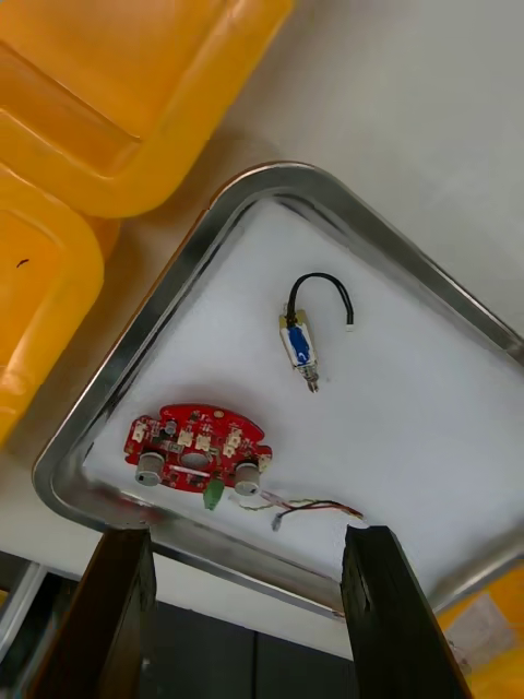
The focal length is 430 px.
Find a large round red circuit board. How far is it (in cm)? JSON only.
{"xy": [191, 448], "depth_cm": 27.3}
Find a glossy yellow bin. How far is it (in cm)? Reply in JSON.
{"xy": [97, 107], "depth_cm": 18.8}
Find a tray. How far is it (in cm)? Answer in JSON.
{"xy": [395, 317], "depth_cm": 25.0}
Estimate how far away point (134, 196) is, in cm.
14.5
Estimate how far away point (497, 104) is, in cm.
20.1
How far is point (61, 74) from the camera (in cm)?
18.1
